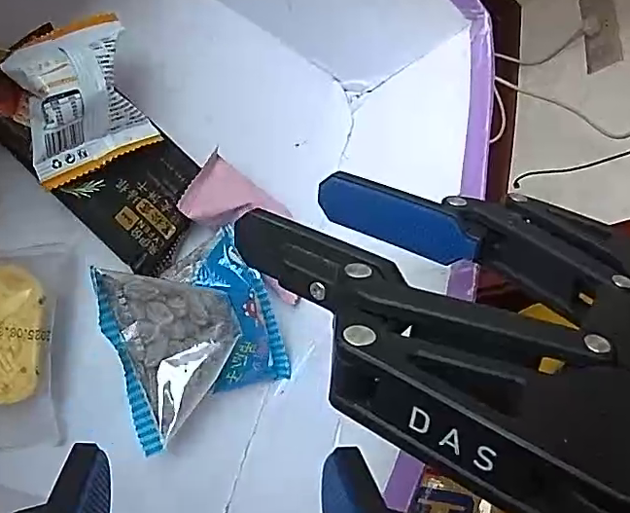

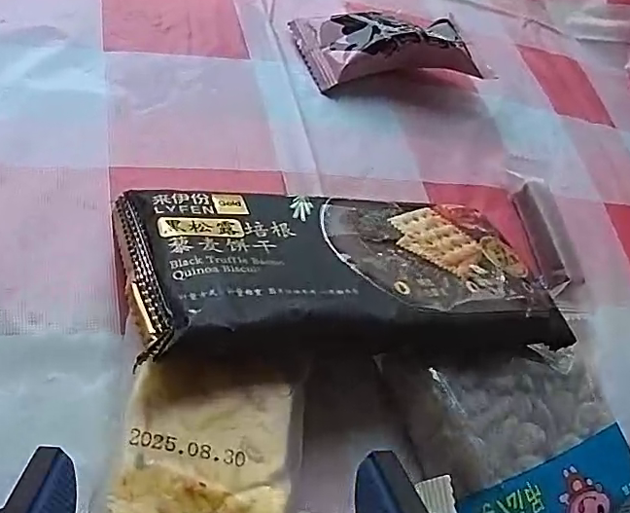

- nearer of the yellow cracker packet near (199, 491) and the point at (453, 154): yellow cracker packet near (199, 491)
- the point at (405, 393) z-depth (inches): 6.2
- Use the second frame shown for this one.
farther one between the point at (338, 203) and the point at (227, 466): point at (338, 203)
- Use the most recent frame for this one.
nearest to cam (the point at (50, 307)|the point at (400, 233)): point at (50, 307)
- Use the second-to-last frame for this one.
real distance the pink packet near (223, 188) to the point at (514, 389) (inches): 7.6
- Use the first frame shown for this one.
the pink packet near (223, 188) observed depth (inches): 11.1
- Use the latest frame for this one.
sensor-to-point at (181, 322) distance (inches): 4.8
